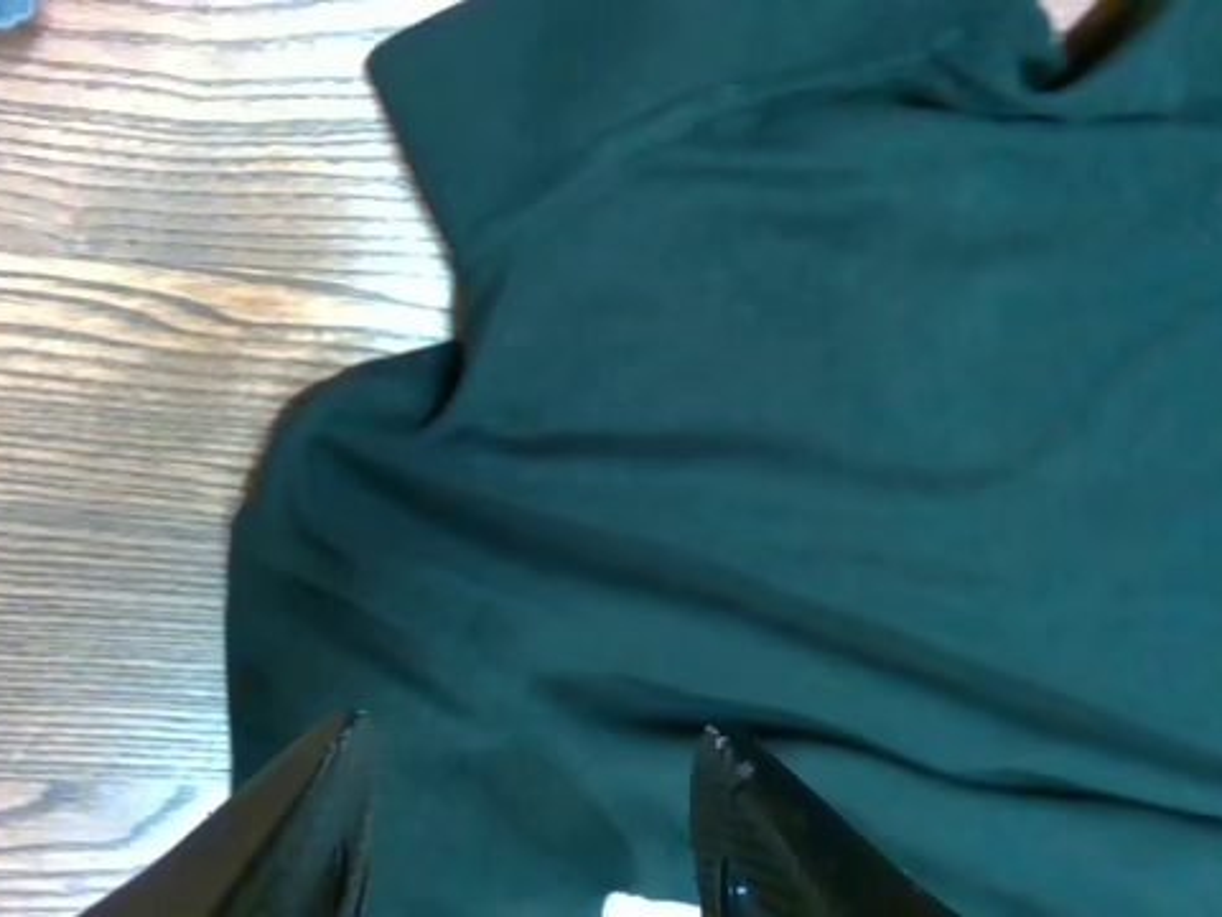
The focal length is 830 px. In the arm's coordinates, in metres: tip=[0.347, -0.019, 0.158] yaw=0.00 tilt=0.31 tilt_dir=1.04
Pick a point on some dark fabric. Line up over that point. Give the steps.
Dark fabric: at (856, 467)
Spot straight below the gripper: (453, 473)
Error right in the picture: about 0.128 m
Error up in the picture: about 0.000 m
Picture right, in the arm's axes = (cos(yaw), sin(yaw)) = (cos(0.00), sin(0.00)) = (1.000, 0.000)
Picture up, in the arm's axes = (-sin(yaw), cos(yaw)) = (0.000, 1.000)
Move = error right * picture right + error up * picture up = 0.128 * (1.000, 0.000) + 0.000 * (0.000, 1.000) = (0.128, 0.000) m
Target = tip + move = (0.347, -0.019) + (0.128, 0.000) = (0.475, -0.019) m
Distance to move = sqrt(0.128^2 + 0.000^2) = 0.128 m
Already lined up (within 0.02 m)? 0.128 >= 0.02, so no
